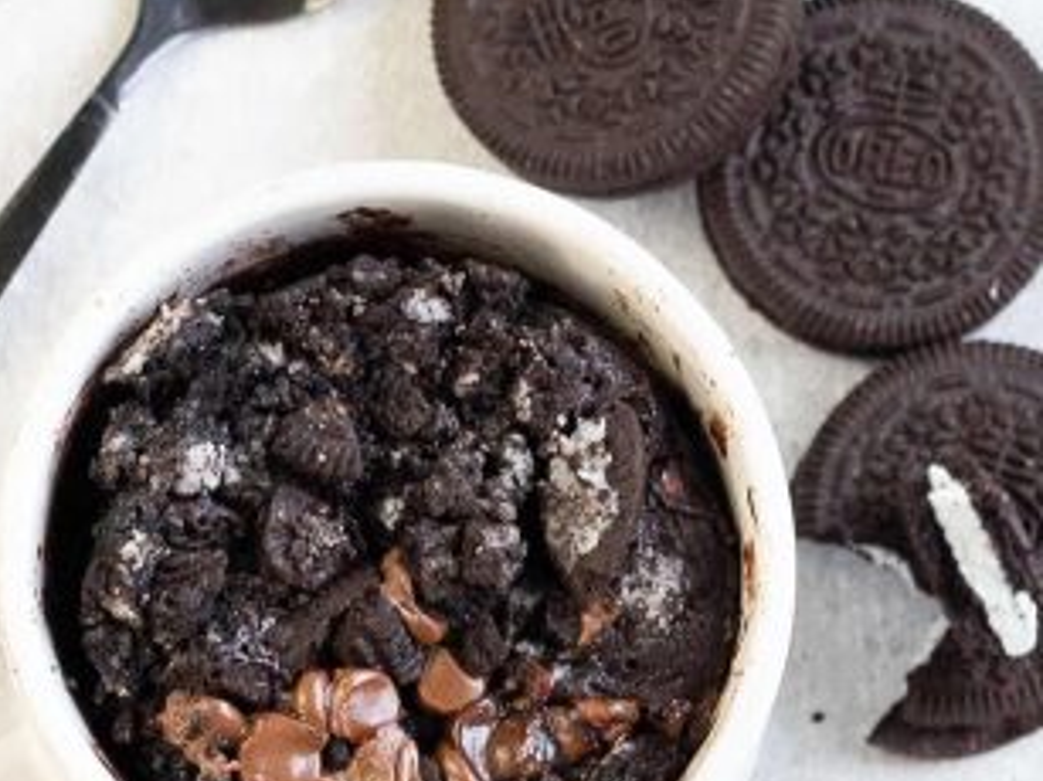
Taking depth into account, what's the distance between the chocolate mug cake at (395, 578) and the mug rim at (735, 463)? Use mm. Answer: 40 millimetres
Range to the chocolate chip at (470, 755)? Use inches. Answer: 16.2 inches
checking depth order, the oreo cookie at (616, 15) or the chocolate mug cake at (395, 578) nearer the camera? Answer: The chocolate mug cake
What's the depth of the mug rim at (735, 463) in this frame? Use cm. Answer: 42.5 centimetres
